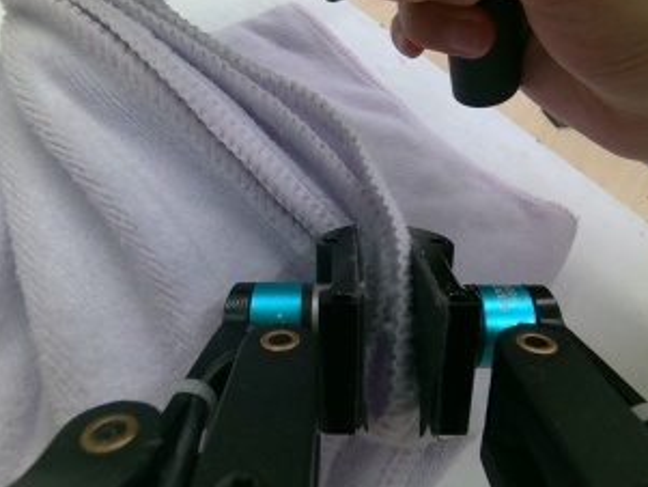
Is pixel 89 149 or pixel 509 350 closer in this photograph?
pixel 509 350

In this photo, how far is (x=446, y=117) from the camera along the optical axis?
26.7cm

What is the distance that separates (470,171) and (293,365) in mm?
189

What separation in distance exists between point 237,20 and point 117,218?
0.591 feet

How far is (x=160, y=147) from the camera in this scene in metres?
0.140

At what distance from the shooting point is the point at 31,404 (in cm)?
10.7

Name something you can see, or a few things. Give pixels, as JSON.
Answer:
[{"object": "towel", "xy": [388, 311]}]

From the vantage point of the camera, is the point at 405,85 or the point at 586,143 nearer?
the point at 405,85

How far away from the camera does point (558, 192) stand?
256 mm

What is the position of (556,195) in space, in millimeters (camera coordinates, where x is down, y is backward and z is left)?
(-27, -253, -128)

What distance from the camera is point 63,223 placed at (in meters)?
0.125

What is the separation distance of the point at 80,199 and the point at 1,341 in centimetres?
4.1

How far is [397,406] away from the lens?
8.8cm

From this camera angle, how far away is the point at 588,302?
0.211 meters

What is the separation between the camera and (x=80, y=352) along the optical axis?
0.102 metres

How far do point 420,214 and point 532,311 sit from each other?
0.127 metres

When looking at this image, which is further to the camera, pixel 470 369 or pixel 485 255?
pixel 485 255

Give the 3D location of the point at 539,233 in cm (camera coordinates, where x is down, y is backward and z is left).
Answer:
(-0.5, -21.9, -10.2)
